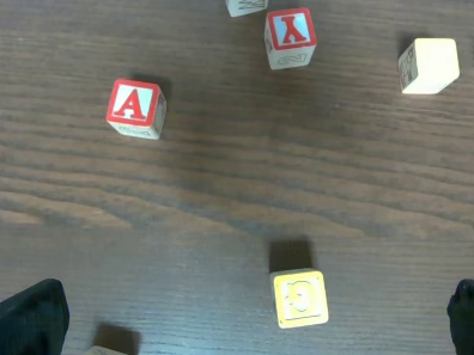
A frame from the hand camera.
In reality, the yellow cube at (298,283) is 30 mm wide.
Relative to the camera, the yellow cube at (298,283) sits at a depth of 233 mm.
